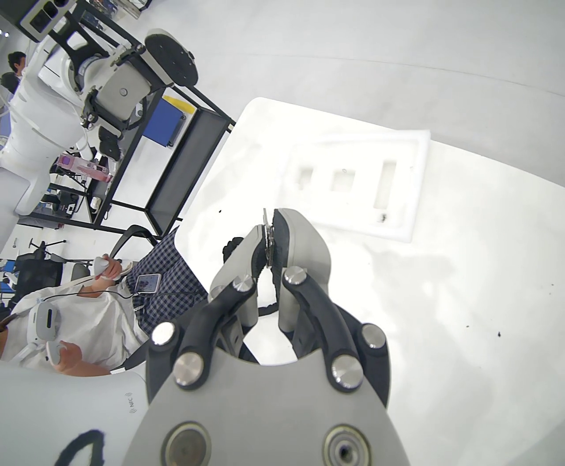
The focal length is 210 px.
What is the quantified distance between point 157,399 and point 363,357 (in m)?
0.062

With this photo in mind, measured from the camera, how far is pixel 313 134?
1.731 ft

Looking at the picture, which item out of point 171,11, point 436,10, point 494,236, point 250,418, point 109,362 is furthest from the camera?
point 171,11

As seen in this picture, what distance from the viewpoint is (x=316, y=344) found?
0.230ft

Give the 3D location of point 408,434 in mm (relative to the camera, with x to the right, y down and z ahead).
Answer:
(223, 356, 318)

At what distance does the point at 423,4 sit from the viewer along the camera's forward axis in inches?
43.15

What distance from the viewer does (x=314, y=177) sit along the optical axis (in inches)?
19.29

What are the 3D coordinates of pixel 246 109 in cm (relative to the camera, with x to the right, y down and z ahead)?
(-10.2, -38.2, 69.7)

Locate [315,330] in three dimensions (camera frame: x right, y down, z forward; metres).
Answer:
(0.013, 0.037, 0.071)

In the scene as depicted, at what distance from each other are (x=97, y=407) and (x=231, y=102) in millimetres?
2006

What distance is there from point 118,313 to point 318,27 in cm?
213.7

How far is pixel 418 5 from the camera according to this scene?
111.3 cm

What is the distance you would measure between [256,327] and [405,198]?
0.441m

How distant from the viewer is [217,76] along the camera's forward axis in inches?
79.27

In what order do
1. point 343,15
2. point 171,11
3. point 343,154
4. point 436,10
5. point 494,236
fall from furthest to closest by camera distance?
point 171,11
point 343,15
point 436,10
point 343,154
point 494,236

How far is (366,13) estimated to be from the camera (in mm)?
1291

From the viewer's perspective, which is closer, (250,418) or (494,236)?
(250,418)

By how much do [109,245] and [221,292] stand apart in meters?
2.758

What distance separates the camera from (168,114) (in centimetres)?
172.5

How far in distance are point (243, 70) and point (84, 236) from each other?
2.805 m

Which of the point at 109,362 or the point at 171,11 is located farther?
the point at 171,11

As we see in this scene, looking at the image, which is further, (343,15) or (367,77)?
(343,15)

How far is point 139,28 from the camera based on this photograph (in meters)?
3.327
